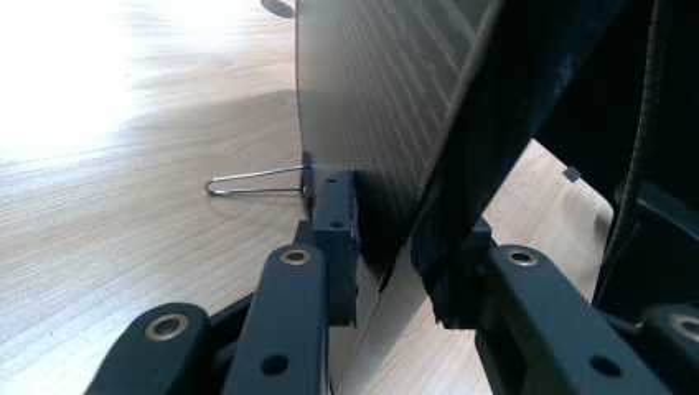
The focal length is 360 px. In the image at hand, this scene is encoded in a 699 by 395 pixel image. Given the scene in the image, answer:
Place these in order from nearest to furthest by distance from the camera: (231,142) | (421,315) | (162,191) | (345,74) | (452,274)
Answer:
(452,274) → (345,74) → (162,191) → (421,315) → (231,142)

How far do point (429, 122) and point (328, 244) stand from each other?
35 mm

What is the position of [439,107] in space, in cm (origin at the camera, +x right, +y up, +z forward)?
(1.5, 1.4, 5.7)

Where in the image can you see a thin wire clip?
(256,180)

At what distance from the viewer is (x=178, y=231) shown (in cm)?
22.1

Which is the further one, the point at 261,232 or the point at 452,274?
the point at 261,232

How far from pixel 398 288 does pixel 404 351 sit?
17.7cm

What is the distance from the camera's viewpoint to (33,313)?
6.51 inches

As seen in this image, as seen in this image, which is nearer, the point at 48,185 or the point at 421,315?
the point at 48,185

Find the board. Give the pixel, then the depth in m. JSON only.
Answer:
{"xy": [371, 116], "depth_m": 0.092}

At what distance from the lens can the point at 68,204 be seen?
202 millimetres

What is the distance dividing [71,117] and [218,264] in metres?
0.145

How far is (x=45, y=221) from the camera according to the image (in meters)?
0.192

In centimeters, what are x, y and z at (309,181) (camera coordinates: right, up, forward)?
(-2.8, 1.1, 25.9)

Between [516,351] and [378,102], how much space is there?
0.062 meters

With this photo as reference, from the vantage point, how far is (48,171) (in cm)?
20.9

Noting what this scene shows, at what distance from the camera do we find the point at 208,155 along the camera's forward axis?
0.880 feet

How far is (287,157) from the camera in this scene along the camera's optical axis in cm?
30.3

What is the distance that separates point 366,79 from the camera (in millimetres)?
97
